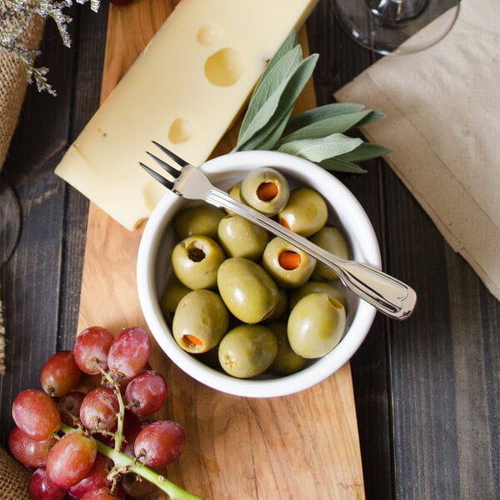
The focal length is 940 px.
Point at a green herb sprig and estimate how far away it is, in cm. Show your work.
Pixel: (305, 125)
Edges: (257, 85), (370, 158)
Span in the image = sqrt((370 - 257)^2 + (158 - 85)^2) = 135 px
Physical span: about 6.7 cm
Distance from the camera = focal length * physical span / span in the image = 940 * 6.7 / 135 = 46.7 cm
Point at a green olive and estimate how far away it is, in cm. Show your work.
Pixel: (200, 321)
Edges: (188, 352), (211, 291)
Span in the image = sqrt((211 - 188)^2 + (352 - 291)^2) = 65 px
Physical span: about 2.9 cm
Distance from the camera = focal length * physical span / span in the image = 940 * 2.9 / 65 = 41.9 cm
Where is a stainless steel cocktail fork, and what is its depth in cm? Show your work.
Pixel: (344, 268)
Edges: (149, 153), (412, 308)
Span in the image = sqrt((412 - 149)^2 + (308 - 153)^2) = 305 px
Physical span: about 13.9 cm
Distance from the camera = focal length * physical span / span in the image = 940 * 13.9 / 305 = 42.8 cm
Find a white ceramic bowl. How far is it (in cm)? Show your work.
Pixel: (225, 181)
Edges: (162, 347), (352, 194)
Span in the image = sqrt((352 - 162)^2 + (347 - 194)^2) = 244 px
Physical span: about 11.3 cm
Distance from the camera = focal length * physical span / span in the image = 940 * 11.3 / 244 = 43.5 cm
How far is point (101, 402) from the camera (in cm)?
43.8
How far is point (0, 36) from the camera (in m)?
0.441
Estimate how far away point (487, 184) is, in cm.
51.4
